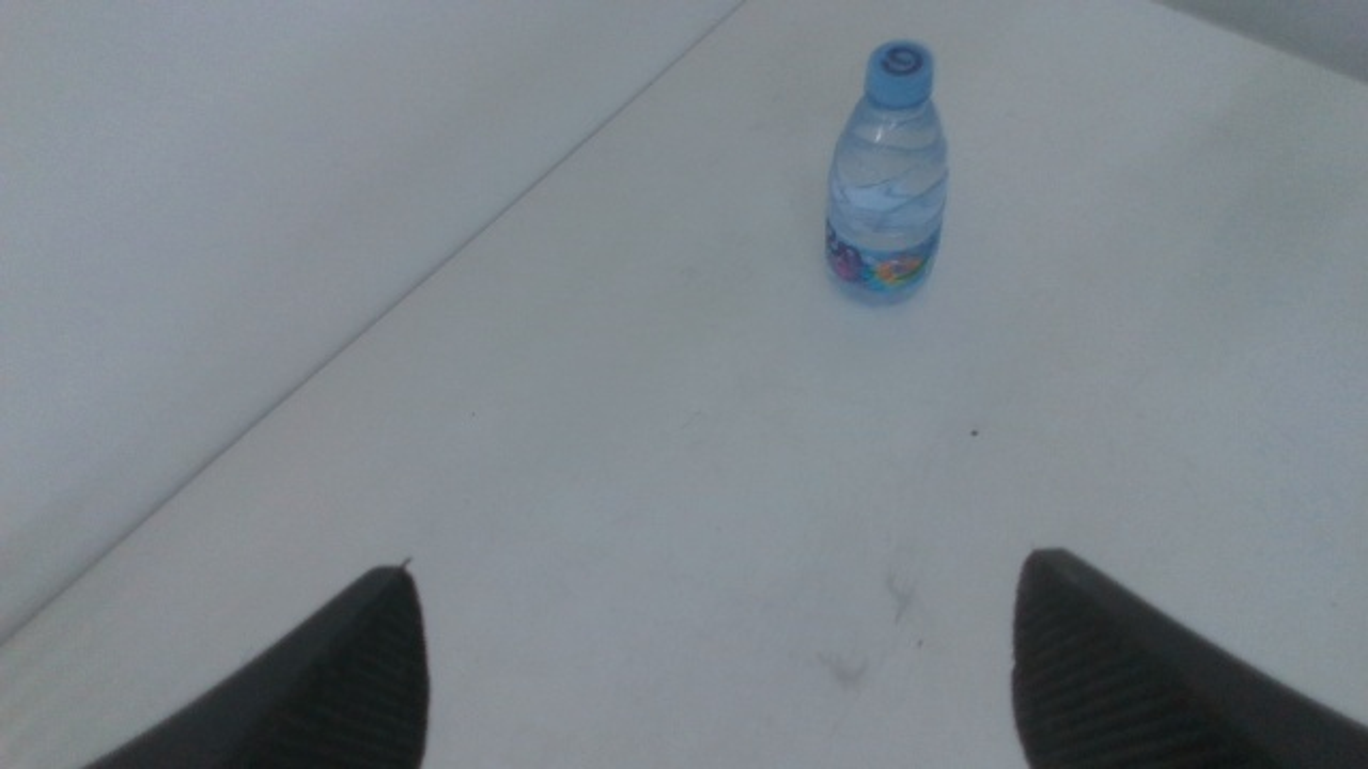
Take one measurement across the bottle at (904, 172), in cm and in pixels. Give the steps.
Real size ~ 5.8 cm
Edges: (832, 167), (945, 175)
Size in pixels = sqrt((945 - 832)**2 + (175 - 167)**2) = 113 px
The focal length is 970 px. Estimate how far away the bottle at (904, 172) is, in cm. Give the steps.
Distance from the camera = focal length * real size / size in pixels = 970 * 5.8 / 113 = 49.8 cm
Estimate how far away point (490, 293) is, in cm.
64.5
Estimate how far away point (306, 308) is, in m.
0.600
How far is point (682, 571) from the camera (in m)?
0.523
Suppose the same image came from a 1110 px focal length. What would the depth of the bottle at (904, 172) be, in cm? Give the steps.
Distance from the camera = focal length * real size / size in pixels = 1110 * 5.8 / 113 = 57.0 cm
